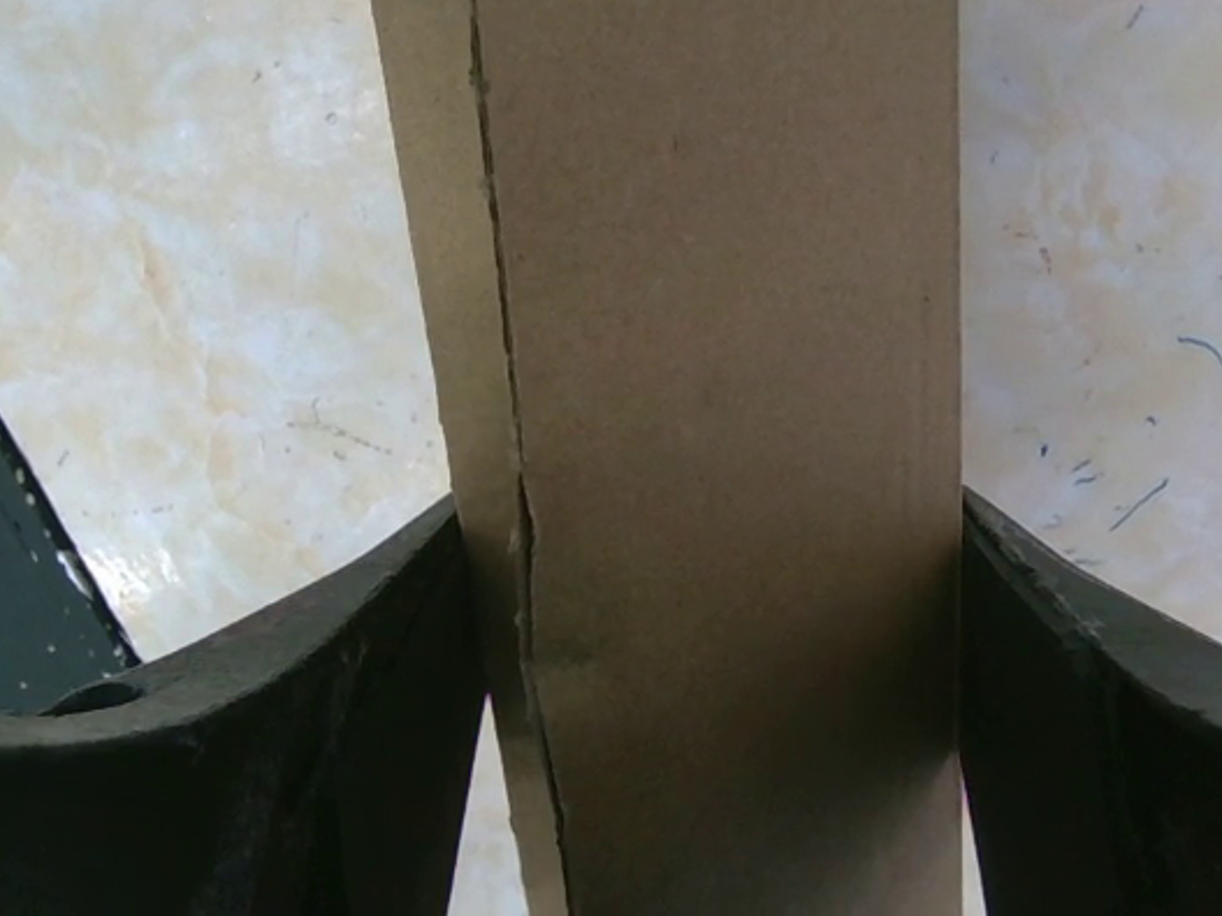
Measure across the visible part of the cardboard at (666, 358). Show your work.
Actual size ≈ 5.7 cm
Edge pixels: (434, 360), (955, 356)
Size in pixels = √((955 − 434)² + (360 − 356)²) = 521 px
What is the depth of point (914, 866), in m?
0.127
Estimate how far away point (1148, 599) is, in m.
0.340
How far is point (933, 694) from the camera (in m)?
0.125
